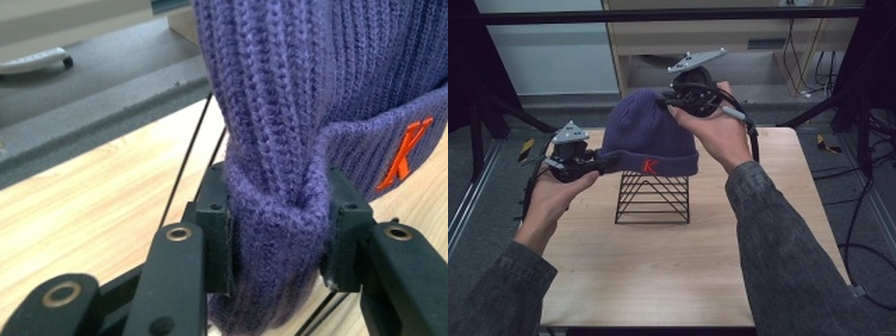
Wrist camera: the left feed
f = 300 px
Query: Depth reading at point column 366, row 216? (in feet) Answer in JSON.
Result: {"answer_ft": 0.2}
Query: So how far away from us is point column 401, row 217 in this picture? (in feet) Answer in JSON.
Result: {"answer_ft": 1.2}
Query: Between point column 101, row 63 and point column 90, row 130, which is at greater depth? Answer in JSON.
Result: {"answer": "point column 101, row 63"}
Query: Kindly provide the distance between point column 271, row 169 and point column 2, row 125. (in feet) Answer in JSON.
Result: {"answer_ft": 5.2}
